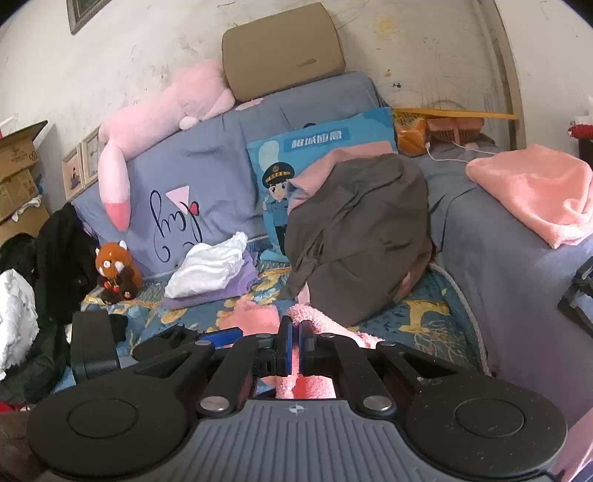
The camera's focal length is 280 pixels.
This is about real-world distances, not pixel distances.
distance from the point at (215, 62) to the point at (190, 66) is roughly 4.5 inches
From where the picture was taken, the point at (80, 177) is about 39.3 inches away.
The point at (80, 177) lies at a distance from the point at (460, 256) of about 59.8 inches.
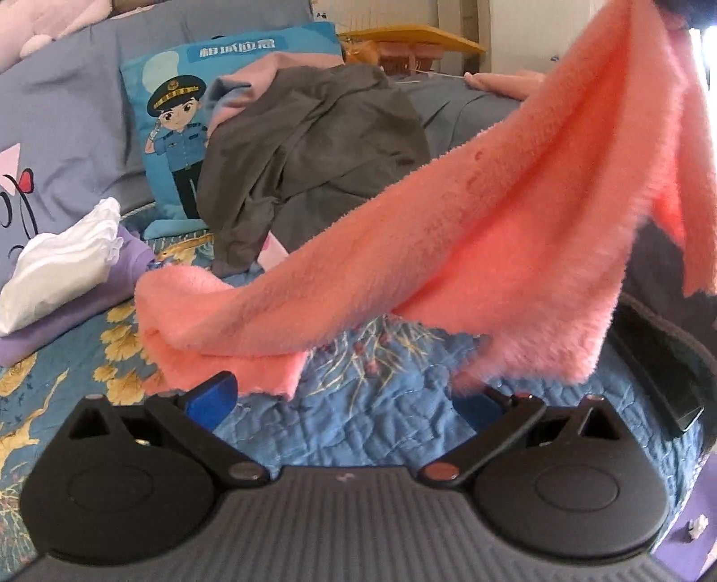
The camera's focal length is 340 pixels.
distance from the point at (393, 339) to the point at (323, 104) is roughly 13.2 inches
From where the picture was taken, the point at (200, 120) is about 16.7 inches away.
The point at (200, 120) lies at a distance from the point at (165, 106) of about 3.1 inches.
